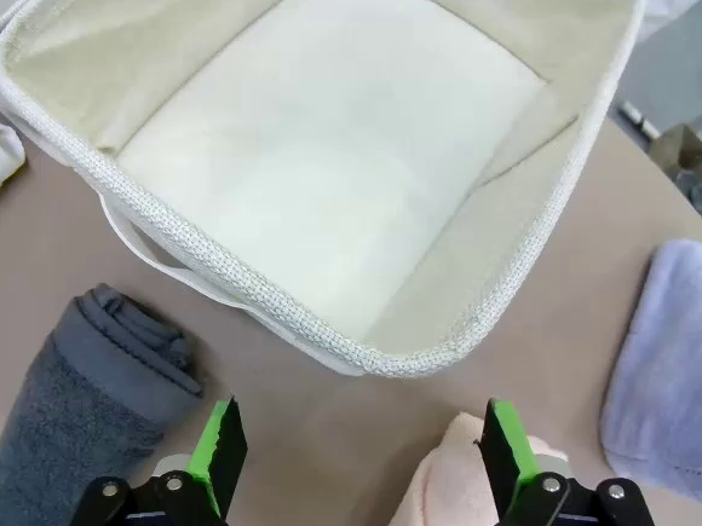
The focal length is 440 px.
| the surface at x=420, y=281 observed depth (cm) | 22.2 |
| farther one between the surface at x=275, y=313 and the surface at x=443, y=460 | surface at x=443, y=460 |
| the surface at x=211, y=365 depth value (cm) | 23.9 |
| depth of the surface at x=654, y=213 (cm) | 30.6 |
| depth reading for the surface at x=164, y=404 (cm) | 17.9 |
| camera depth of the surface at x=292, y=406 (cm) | 24.0 |
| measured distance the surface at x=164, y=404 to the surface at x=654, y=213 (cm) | 37.7 |
